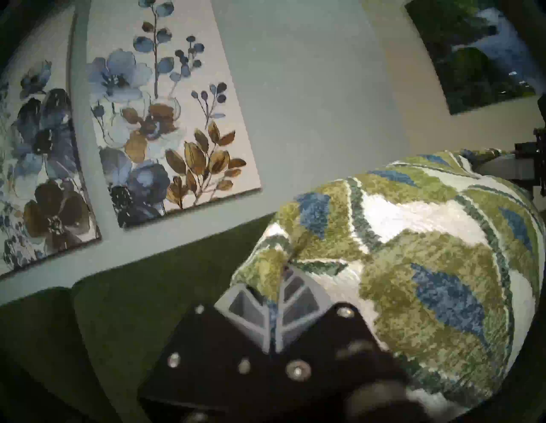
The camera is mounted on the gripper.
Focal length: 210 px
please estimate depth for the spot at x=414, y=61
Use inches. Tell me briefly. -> Measured from the camera, the spot at x=414, y=61 is 44.7 in away.
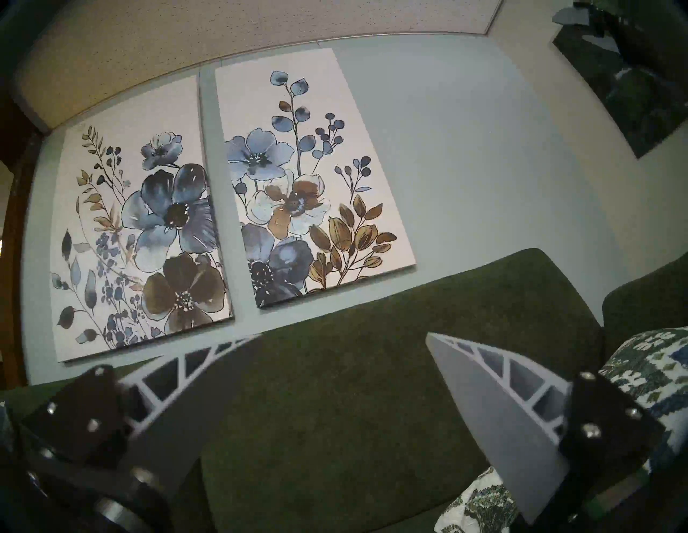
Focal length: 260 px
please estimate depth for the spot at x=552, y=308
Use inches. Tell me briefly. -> Measured from the camera, the spot at x=552, y=308 is 22.4 in away.
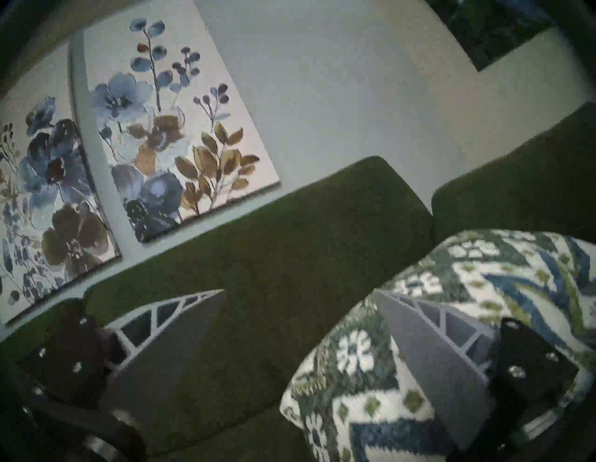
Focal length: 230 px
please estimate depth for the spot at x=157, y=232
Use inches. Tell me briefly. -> Measured from the camera, the spot at x=157, y=232 is 32.6 in away.
